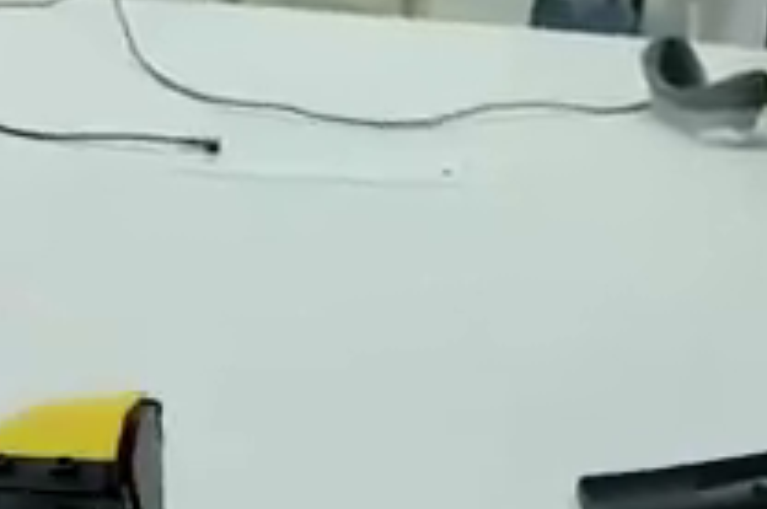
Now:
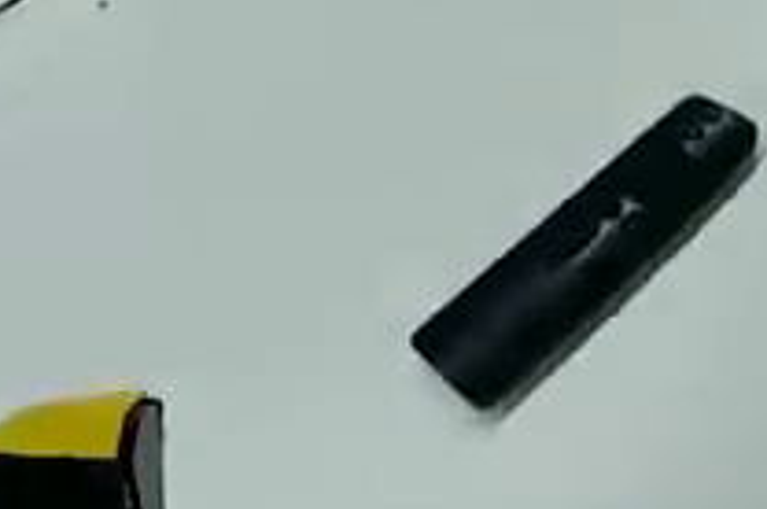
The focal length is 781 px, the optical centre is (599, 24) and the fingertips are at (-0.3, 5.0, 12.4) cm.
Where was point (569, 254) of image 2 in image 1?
[711, 486]
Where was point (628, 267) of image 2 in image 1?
out of view
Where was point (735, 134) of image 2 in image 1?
out of view
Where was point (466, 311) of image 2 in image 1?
[623, 483]
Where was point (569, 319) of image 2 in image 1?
out of view
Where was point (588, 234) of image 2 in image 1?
[730, 481]
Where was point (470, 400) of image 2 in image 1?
out of view
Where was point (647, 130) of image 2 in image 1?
out of view
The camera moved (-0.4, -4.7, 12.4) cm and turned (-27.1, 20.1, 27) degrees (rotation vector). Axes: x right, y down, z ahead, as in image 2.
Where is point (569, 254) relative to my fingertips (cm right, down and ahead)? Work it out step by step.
In image 1: (711, 486)
Lens distortion: too large to triangulate
Depth ≈ 25.8 cm
Right of the camera ≈ -1.0 cm
Down from the camera ≈ 7.8 cm
From the fingertips = (right, down, depth) − fingertips = (-1.0, 7.8, 25.8) − (-0.3, 5.0, 12.4) = (-0.7, 2.8, 13.4) cm
Between the fingers? no
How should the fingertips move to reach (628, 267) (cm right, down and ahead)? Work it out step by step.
In image 1: out of view, so can't triangulate
Depth ≈ 25.8 cm
Right of the camera ≈ 1.0 cm
Down from the camera ≈ 8.3 cm
From the fingertips = (right, down, depth) − fingertips = (1.0, 8.3, 25.8) − (-0.3, 5.0, 12.4) = (1.3, 3.3, 13.4) cm
Between the fingers? no
